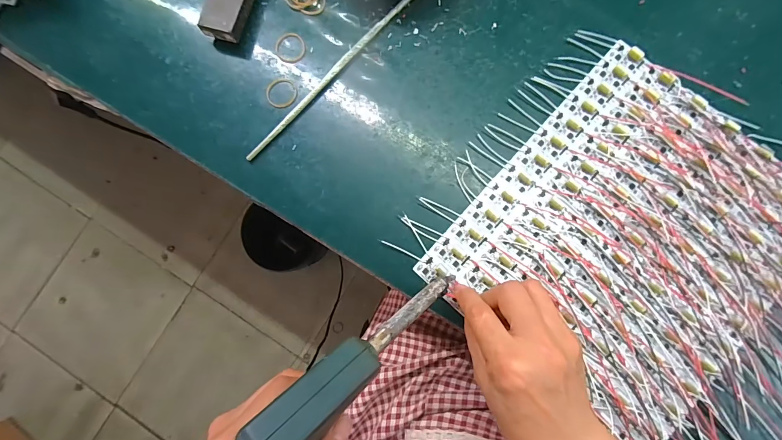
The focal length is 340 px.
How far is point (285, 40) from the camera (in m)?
0.332
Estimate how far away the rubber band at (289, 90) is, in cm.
32.8
